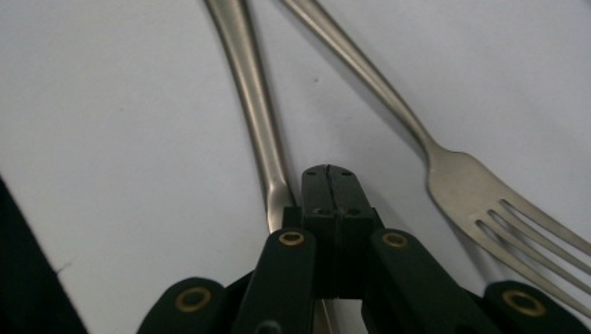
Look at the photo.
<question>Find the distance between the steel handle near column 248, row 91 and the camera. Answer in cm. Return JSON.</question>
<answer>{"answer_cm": 11.5}</answer>
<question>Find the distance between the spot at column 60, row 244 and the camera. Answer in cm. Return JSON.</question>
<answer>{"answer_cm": 11.2}</answer>
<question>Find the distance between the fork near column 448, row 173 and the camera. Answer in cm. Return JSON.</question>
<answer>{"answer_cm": 10.5}</answer>
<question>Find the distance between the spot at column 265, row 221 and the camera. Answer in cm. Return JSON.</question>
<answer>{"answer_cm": 10.8}</answer>
